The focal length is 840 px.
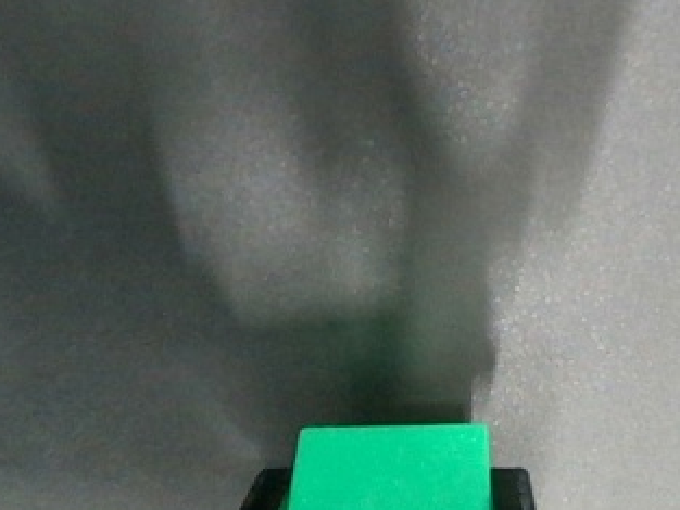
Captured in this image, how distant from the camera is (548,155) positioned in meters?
0.131

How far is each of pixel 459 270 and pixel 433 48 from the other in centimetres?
4.2

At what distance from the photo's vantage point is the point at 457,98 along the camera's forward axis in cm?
12.6

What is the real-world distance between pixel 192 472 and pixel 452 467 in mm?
62

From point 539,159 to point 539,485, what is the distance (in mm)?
84

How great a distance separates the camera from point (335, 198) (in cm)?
13.7

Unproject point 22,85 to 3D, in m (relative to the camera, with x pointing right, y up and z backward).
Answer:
(-0.045, 0.024, -0.126)

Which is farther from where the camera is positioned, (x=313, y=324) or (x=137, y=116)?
(x=313, y=324)

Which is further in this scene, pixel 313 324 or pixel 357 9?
pixel 313 324

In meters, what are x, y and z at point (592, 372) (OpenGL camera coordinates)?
(0.050, -0.023, -0.161)

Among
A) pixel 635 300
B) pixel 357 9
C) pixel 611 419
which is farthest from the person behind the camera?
pixel 611 419

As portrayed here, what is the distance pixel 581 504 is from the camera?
0.187 m

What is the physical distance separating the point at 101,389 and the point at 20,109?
5.9 centimetres

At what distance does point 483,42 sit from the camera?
0.120 m

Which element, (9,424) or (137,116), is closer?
(137,116)

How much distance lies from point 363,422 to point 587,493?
56 millimetres

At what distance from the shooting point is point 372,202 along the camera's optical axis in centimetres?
13.8

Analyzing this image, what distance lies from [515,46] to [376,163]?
2.8cm

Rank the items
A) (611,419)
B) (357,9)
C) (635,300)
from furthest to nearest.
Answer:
(611,419), (635,300), (357,9)

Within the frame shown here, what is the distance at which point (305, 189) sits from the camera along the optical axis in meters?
0.136

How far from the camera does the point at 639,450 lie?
0.176m

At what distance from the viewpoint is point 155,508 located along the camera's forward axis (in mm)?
187

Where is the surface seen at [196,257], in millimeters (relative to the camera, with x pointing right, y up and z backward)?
(-23, 0, -145)
